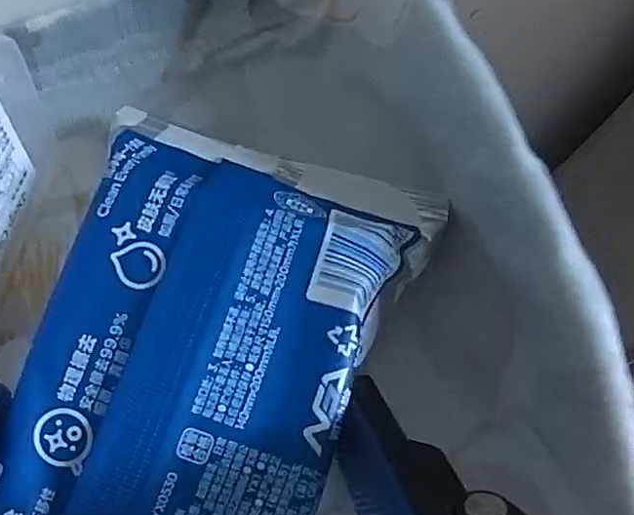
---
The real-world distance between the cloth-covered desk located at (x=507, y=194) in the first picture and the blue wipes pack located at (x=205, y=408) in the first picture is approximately 7.5cm.
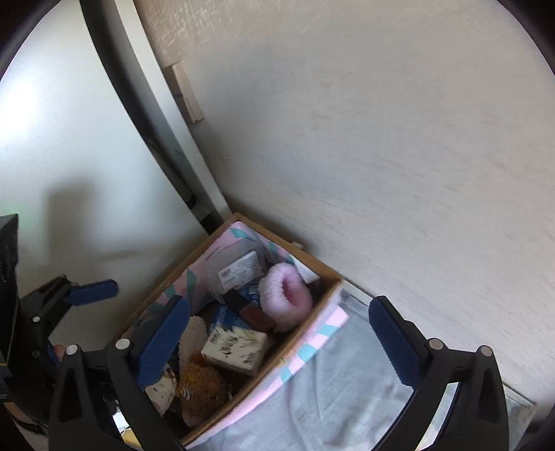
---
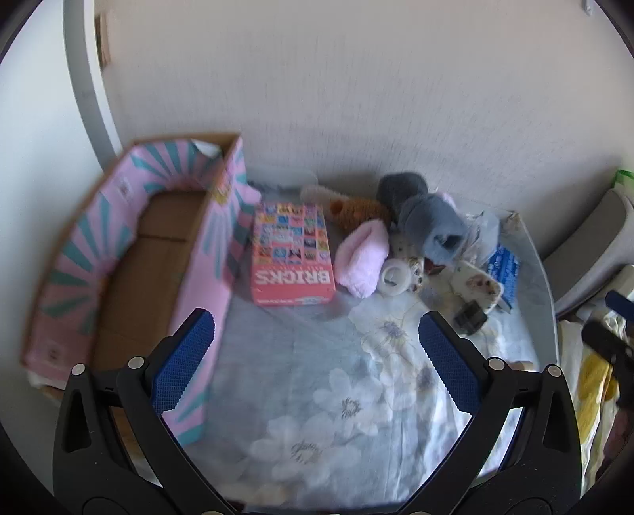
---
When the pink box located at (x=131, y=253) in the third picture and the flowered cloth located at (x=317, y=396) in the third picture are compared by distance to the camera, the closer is the flowered cloth.
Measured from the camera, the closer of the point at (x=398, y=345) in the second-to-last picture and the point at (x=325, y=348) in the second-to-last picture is the point at (x=398, y=345) in the second-to-last picture.
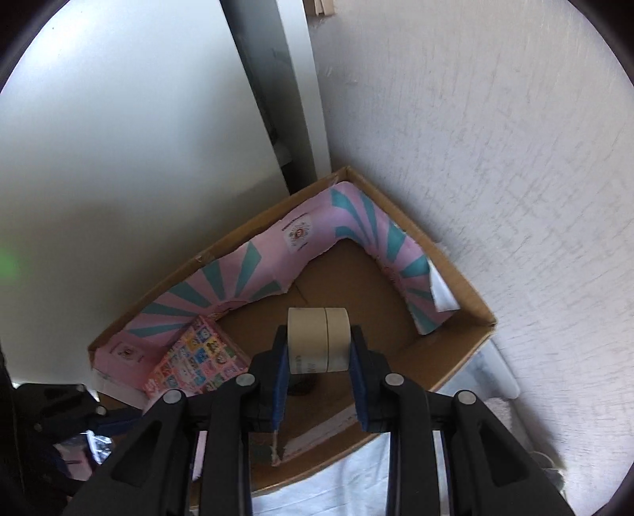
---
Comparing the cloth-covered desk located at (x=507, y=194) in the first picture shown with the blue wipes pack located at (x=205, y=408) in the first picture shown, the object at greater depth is the cloth-covered desk.
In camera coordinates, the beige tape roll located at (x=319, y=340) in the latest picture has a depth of 10.5cm.
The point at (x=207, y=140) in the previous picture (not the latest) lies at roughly 26.0cm from the camera.
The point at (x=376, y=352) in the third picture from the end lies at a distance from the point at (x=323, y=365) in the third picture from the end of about 8.9cm.
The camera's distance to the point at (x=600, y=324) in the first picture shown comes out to 10.8cm.
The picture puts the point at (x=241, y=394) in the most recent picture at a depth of 6.6cm.
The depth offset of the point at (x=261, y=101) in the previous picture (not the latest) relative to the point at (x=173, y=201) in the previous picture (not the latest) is -6.3cm.
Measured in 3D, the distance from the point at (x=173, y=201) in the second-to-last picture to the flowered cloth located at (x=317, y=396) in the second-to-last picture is 31.7cm.
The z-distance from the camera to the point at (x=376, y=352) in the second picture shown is 27.9cm.
